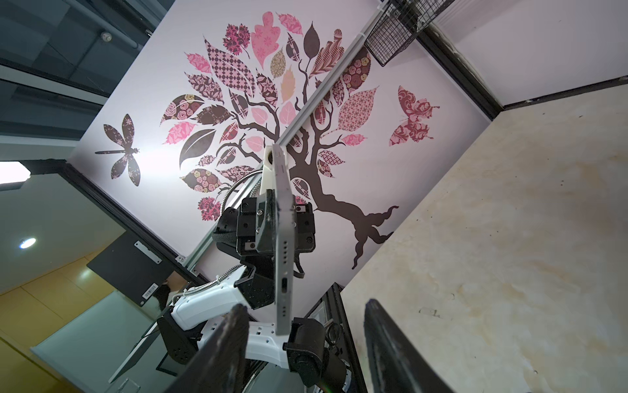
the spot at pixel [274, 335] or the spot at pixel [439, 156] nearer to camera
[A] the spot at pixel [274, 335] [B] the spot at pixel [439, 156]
[A]
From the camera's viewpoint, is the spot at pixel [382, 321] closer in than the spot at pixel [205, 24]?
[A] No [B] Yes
[B]
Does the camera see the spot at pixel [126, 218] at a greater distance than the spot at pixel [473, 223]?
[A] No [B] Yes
[B]
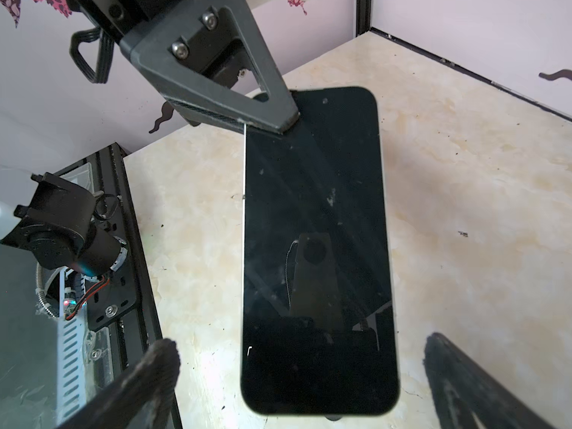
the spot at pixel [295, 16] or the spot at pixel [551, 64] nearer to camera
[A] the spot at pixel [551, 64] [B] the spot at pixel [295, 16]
[A]
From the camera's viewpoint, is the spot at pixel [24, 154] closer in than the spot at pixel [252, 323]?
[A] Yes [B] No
[B]
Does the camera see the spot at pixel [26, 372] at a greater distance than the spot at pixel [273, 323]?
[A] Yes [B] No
[A]
